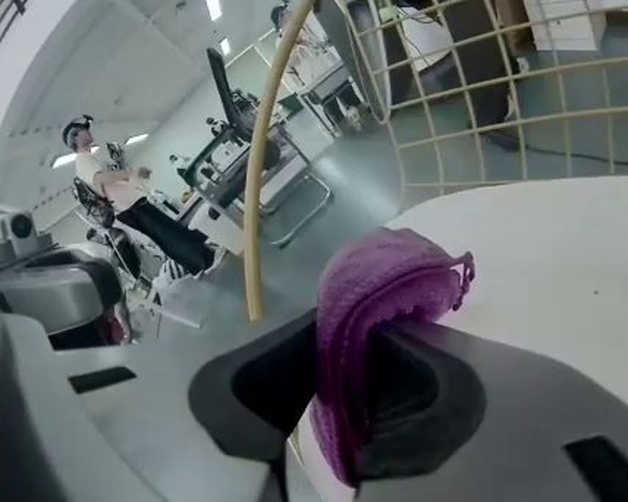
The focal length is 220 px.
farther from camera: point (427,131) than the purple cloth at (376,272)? Yes.
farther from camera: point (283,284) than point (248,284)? Yes.
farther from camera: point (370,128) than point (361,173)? Yes.
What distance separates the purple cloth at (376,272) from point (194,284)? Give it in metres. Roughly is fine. Approximately 2.24 metres.
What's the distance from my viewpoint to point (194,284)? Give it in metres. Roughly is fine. Approximately 2.00 metres.
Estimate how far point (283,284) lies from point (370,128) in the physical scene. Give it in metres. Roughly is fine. Approximately 1.27 metres.
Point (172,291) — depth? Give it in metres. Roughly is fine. Approximately 2.18 metres.
